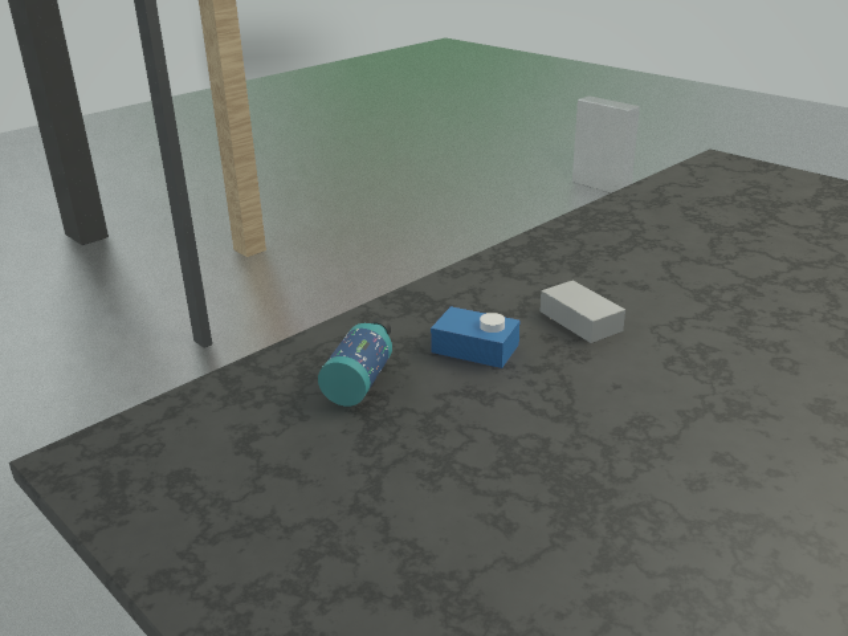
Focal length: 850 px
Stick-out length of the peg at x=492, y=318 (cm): 1.2
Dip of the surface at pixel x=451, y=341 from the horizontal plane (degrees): 90
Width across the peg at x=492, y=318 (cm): 3.3
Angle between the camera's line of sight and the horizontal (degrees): 29
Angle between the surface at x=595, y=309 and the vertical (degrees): 90
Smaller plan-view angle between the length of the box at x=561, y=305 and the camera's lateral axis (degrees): 58
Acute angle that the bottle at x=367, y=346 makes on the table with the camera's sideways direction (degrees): 73
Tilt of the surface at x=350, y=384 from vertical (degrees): 0
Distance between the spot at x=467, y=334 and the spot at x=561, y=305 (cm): 16.5
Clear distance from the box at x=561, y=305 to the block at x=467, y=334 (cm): 8.3
